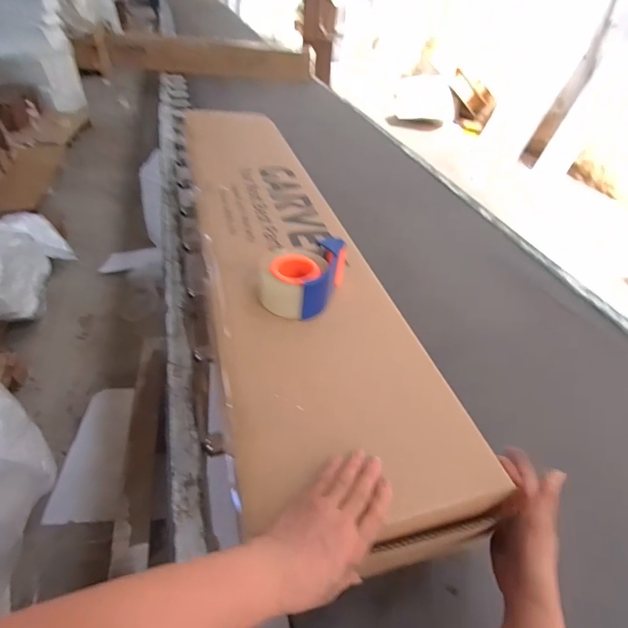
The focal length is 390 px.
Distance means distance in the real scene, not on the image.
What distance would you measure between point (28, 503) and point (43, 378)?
0.805 metres

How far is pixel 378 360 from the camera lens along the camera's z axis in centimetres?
56.0

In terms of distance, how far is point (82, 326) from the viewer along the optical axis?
74.35 inches

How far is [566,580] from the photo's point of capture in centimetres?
71.0

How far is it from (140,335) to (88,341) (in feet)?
0.826

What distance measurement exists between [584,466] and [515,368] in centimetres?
24.7

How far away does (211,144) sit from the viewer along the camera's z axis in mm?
1095

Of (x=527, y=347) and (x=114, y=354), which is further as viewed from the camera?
(x=114, y=354)

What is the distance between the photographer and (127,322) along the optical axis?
1.841 metres

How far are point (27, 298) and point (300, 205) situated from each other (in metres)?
1.540

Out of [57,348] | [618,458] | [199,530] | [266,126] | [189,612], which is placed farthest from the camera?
[57,348]

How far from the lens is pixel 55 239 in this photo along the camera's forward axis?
204.8cm

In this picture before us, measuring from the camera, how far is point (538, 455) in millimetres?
833

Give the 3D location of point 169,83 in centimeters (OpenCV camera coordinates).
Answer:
(-86.3, -137.3, 230.1)

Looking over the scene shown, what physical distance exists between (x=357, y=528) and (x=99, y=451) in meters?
1.400

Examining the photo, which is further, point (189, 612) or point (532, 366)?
point (532, 366)

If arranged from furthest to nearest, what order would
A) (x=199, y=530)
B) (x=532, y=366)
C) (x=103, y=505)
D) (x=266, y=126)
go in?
(x=103, y=505) > (x=266, y=126) > (x=532, y=366) > (x=199, y=530)

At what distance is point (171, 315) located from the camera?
2.709 ft

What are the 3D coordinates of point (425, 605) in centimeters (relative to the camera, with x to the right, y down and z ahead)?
(13.7, 36.0, 47.6)

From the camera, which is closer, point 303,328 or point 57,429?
point 303,328

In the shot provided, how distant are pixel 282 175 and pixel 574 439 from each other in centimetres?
88.0

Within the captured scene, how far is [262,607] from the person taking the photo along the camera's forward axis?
293 millimetres

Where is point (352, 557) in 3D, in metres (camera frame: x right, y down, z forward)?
(0.033, 0.212, 0.336)
